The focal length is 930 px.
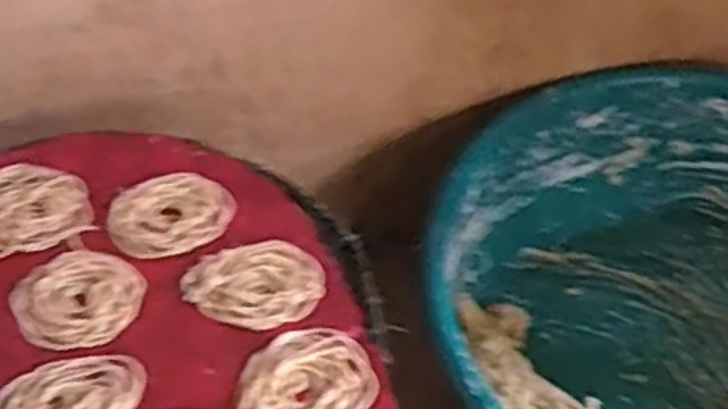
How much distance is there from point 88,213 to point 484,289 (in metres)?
0.377

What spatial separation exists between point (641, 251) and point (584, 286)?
2.95 inches

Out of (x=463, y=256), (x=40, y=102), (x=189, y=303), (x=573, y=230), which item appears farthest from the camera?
(x=573, y=230)

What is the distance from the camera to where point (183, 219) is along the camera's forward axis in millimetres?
619

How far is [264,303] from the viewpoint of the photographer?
22.65 inches

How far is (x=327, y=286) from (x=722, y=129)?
1.570 feet

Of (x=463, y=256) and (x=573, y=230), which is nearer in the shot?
(x=463, y=256)

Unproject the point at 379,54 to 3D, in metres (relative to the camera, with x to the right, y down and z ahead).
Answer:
(0.013, -0.121, 0.761)

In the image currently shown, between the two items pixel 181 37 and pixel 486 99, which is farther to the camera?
pixel 486 99

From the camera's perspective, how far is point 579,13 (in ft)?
2.591

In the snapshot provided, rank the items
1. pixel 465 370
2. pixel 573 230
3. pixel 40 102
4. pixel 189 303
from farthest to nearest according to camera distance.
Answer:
pixel 573 230 → pixel 40 102 → pixel 465 370 → pixel 189 303

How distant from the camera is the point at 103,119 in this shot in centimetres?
73.3

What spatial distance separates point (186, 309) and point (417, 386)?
309 mm

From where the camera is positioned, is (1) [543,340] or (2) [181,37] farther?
(1) [543,340]

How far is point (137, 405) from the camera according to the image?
1.746 feet

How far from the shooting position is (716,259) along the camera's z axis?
0.913 metres

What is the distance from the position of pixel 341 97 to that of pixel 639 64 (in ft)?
0.908

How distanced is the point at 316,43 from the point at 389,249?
0.241 m

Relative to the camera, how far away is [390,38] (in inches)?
29.61

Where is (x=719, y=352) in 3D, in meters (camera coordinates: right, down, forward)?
(0.340, 0.142, 0.865)

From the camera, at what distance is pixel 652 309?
888mm

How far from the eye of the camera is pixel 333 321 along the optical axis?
570mm

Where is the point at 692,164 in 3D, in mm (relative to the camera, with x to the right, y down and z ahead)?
(324, -40, 902)
